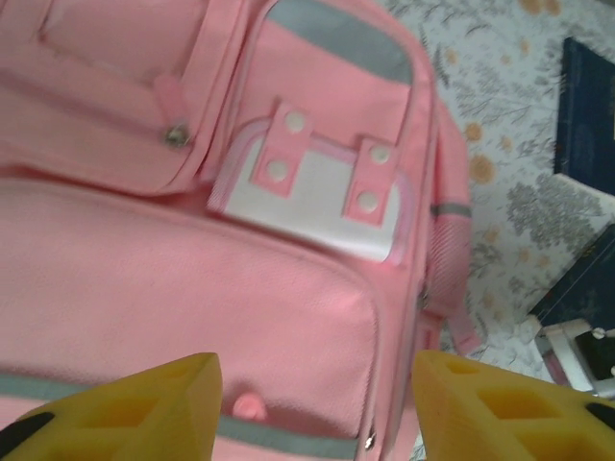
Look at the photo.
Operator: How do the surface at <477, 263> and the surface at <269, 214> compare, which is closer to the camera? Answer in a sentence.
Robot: Between the surface at <269, 214> and the surface at <477, 263>, the nearer to the camera turns out to be the surface at <269, 214>.
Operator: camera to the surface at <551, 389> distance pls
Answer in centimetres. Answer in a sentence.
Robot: In this image, the depth of the surface at <551, 389> is roughly 6.9 cm.
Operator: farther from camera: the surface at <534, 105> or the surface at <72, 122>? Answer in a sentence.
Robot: As for the surface at <534, 105> and the surface at <72, 122>, the farther away is the surface at <534, 105>.
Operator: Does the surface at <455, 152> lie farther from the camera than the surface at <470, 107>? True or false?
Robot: false
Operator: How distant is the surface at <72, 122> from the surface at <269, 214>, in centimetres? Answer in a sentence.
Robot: The distance separating the surface at <269, 214> and the surface at <72, 122> is roughly 11.5 cm.
